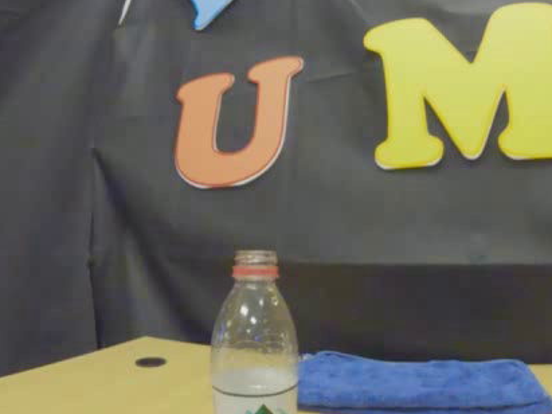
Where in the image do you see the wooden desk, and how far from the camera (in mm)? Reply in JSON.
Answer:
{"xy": [82, 405], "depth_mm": 500}

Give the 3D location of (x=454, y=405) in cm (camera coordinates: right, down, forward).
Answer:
(20.8, 25.8, 42.4)

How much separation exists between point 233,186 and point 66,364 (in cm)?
51.0

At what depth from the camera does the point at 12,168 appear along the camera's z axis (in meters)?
0.94

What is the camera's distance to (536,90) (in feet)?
1.82

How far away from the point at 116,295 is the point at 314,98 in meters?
0.68

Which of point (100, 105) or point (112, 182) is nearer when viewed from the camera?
point (112, 182)

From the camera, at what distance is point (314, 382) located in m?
0.54

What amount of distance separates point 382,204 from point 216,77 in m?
0.51

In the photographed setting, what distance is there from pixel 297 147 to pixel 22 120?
0.73 m

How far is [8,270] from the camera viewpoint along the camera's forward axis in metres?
0.89

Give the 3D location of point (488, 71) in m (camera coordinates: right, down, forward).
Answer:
(0.332, -0.255, 0.605)

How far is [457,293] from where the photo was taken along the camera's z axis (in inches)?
23.56

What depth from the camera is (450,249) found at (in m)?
0.61

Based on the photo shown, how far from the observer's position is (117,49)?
117.1 cm

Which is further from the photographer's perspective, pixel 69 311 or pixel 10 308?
pixel 69 311

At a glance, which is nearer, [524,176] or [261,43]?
[524,176]

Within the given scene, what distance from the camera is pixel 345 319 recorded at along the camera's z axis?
689mm
